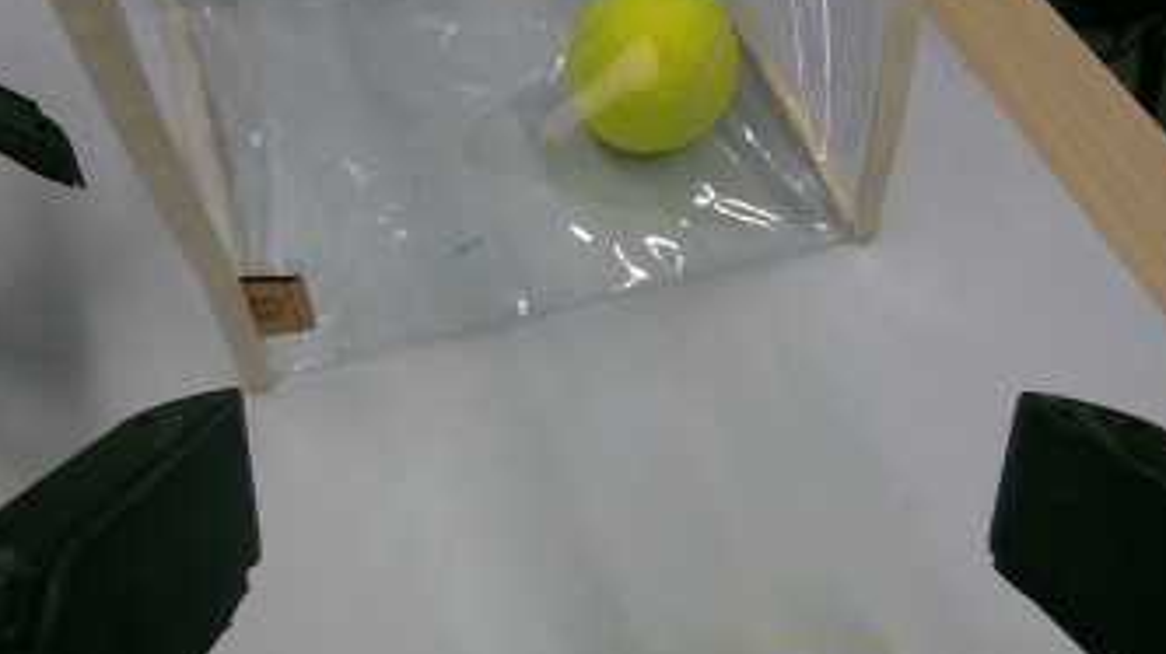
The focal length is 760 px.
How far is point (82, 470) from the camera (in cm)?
6.8
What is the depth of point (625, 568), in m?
0.25
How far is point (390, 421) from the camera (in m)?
0.26
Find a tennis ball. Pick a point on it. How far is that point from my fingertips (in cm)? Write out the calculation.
Where the fingertips would meet: at (619, 414), depth ≈ 11.2 cm
Tennis ball: at (656, 50), depth ≈ 27.2 cm
Forward = object depth - fingertip depth = 27.2 - 11.2 = 16.0 cm
Right of the fingertips ≈ 2.6 cm
Down from the fingertips ≈ -12.1 cm
Total distance = √(forward² + right² + down²) = √(16.0² + 2.6² + (-12.1)²) = 20.2 cm
